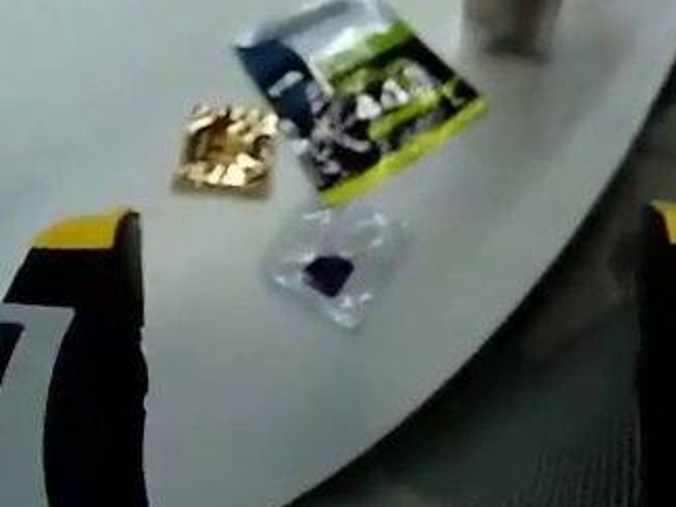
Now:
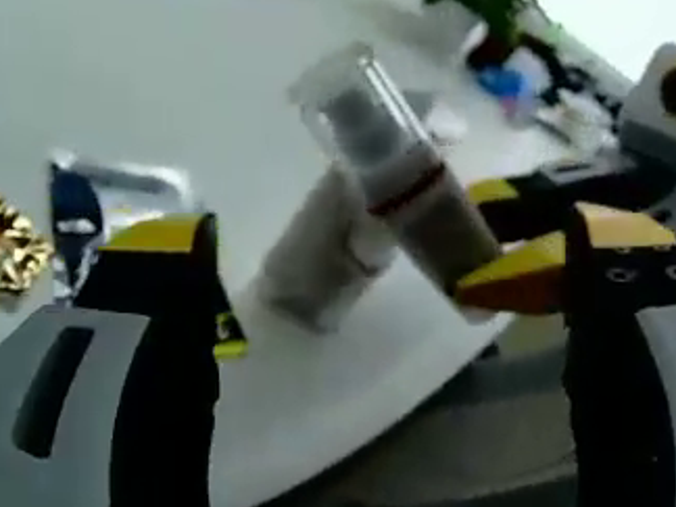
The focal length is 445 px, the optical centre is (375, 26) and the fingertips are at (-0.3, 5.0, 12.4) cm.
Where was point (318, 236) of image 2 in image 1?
out of view
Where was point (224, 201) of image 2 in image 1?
out of view
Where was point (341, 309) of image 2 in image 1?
[551, 22]
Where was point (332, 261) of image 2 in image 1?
out of view
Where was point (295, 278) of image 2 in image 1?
[495, 12]
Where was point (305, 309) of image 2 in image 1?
[518, 41]
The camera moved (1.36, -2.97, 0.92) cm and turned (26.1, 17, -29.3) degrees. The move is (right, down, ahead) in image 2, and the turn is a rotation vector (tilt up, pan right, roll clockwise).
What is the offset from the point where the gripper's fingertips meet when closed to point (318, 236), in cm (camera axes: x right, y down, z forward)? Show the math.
In image 1: out of view, so can't triangulate
Depth by eye ~ 23.3 cm
Right of the camera ~ -3.3 cm
Down from the camera ~ 12.0 cm
Offset = (right, down, depth) - fingertips = (-3.3, 12.0, 23.3) - (-0.3, 5.0, 12.4) = (-3.0, 7.0, 10.9) cm
Is that point where the fingertips would close? no
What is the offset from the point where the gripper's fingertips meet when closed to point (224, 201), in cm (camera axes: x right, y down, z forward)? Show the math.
In image 1: out of view, so can't triangulate
Depth by eye ~ 31.9 cm
Right of the camera ~ -12.0 cm
Down from the camera ~ 13.9 cm
Offset = (right, down, depth) - fingertips = (-12.0, 13.9, 31.9) - (-0.3, 5.0, 12.4) = (-11.7, 8.9, 19.5) cm
Is that point where the fingertips would close? no
